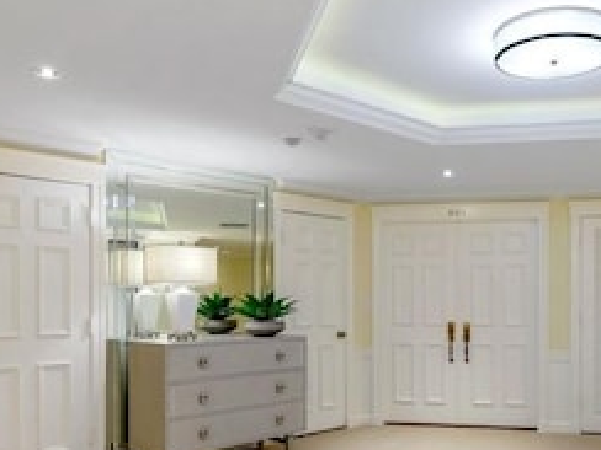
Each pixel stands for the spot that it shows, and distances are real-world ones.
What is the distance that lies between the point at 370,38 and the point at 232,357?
2602 millimetres

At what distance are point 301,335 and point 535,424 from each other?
7.79 ft

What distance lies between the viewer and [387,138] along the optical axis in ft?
13.8

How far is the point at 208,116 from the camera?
394cm

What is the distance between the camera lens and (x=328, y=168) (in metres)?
5.21

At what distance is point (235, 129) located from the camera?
13.7 ft

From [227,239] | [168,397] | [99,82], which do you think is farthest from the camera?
[227,239]

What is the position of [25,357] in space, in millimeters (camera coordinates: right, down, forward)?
(-1688, 870, 4462)

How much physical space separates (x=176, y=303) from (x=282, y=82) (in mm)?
2177

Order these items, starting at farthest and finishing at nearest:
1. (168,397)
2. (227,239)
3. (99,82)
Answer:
(227,239) > (168,397) > (99,82)

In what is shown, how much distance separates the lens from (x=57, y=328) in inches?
181

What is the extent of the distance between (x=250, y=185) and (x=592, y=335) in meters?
3.37

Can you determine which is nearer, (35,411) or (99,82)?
(99,82)

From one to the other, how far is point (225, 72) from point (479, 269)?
3.79 metres

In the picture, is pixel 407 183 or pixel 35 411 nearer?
pixel 35 411

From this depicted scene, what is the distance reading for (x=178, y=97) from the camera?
11.9ft

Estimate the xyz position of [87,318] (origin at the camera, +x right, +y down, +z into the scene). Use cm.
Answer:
(-138, 66, 469)

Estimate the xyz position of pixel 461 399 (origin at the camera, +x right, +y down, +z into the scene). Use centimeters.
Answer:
(158, 171, 611)

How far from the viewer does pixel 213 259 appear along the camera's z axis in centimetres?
499

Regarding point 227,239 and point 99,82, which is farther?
point 227,239

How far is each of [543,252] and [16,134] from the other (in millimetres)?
4332

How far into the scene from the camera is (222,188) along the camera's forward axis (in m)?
5.46

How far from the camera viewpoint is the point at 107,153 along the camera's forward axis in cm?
481
